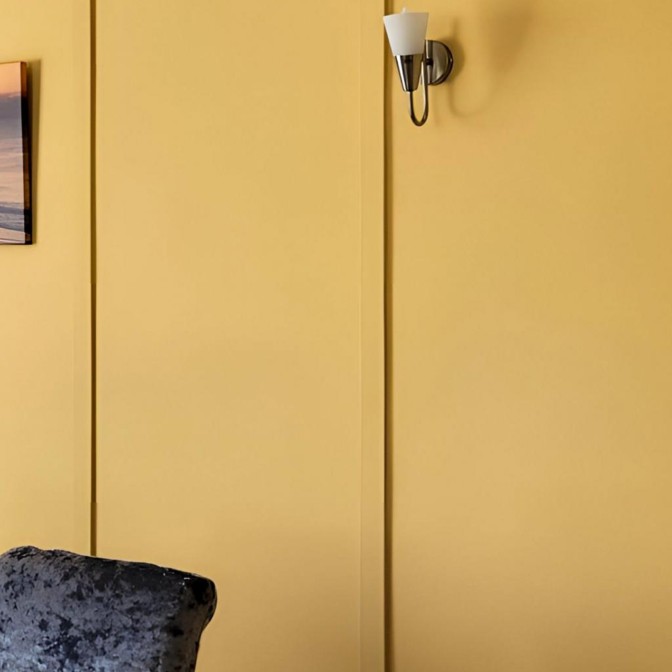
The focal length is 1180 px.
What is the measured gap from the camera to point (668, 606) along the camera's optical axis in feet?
7.53

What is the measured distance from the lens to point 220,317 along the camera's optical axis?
9.25 feet

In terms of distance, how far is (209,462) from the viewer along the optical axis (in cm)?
286

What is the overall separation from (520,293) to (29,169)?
142 cm

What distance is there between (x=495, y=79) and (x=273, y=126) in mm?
557

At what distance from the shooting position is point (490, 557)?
8.16 ft

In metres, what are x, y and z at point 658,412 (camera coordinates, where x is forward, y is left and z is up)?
(2.29, -0.62, -0.15)

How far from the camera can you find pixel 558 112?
2.37 m

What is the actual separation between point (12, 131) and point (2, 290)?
43cm

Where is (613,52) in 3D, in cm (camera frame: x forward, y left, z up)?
(230, -55, 56)

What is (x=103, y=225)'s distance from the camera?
3.00 meters

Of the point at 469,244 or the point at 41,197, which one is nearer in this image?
the point at 469,244

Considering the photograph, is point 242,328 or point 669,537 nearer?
point 669,537

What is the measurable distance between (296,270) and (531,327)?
0.58 metres

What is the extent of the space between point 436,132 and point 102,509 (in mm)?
1316

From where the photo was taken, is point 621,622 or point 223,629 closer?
point 621,622

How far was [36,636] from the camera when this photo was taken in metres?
1.96

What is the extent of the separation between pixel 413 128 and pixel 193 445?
3.11ft

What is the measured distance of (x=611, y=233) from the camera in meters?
2.33

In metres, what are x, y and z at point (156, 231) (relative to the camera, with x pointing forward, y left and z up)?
(2.91, 0.45, 0.26)

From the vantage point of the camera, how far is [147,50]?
290 cm
